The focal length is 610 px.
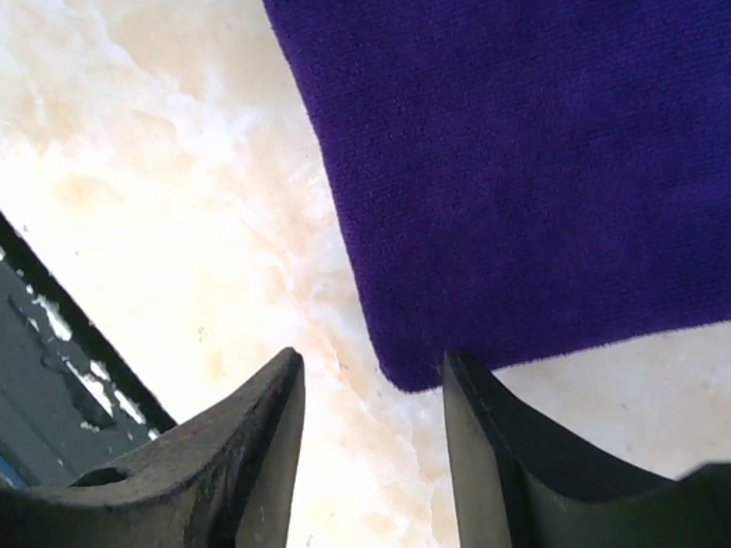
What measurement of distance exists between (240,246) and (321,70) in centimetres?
6.0

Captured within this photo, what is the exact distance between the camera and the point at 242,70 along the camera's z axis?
6.54 inches

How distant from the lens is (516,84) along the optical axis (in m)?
0.138

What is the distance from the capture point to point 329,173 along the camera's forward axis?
0.154m

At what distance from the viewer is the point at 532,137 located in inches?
5.53

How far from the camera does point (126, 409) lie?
20.9 centimetres

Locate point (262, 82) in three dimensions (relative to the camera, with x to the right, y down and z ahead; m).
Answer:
(-0.028, -0.052, 0.166)

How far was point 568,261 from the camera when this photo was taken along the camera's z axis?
0.481 ft

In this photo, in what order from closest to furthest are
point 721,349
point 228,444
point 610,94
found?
point 228,444 < point 610,94 < point 721,349

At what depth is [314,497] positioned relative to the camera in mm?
202

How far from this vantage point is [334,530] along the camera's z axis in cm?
20.4

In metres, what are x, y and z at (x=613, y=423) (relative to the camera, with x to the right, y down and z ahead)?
(0.071, 0.043, 0.169)

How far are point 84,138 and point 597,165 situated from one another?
0.147 metres

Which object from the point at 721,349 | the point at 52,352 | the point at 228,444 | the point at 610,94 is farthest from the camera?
the point at 52,352

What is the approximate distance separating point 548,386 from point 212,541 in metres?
0.121

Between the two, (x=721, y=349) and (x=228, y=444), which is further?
(x=721, y=349)

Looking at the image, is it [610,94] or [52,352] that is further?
[52,352]

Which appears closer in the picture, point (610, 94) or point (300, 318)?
point (610, 94)

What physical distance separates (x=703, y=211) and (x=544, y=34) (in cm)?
5.5

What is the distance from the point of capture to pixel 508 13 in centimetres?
13.4

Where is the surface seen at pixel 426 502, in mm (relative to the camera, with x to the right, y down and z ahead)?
(20, 73, 192)

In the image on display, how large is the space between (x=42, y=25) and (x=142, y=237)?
0.218 feet

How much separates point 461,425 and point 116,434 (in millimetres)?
144
